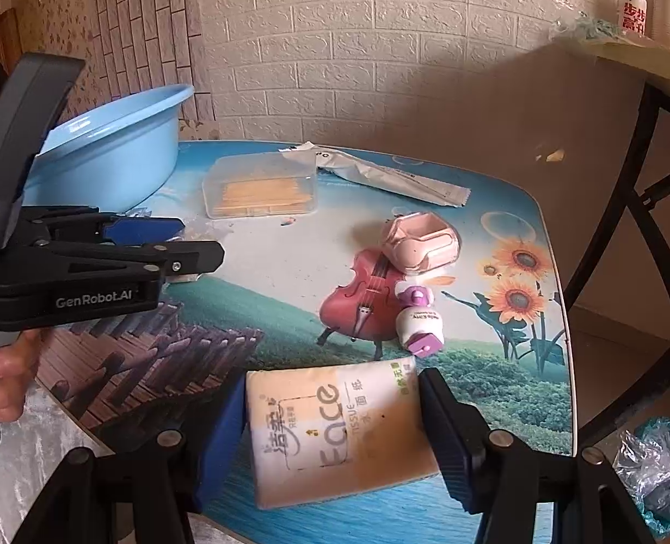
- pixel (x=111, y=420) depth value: 12.4 centimetres
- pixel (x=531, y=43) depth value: 45.2 centimetres
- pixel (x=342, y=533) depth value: 9.5 centimetres
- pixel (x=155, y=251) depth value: 14.5 centimetres
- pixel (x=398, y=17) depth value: 53.4 centimetres
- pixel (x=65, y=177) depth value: 19.6 centimetres
